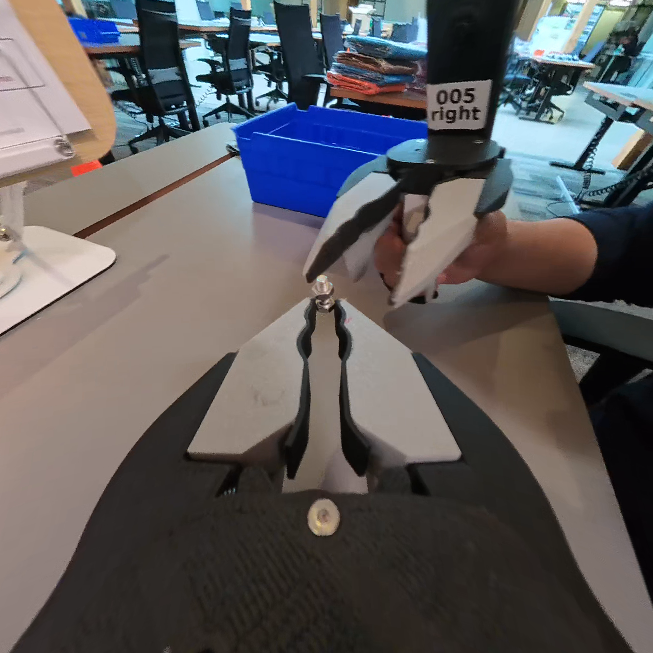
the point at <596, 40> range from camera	4.63 metres.
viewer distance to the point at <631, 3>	4.44 metres.
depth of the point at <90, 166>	1.44 metres.
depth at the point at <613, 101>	2.37 metres.
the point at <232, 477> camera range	0.06 metres.
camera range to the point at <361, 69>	1.38 metres.
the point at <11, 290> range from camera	0.28 metres.
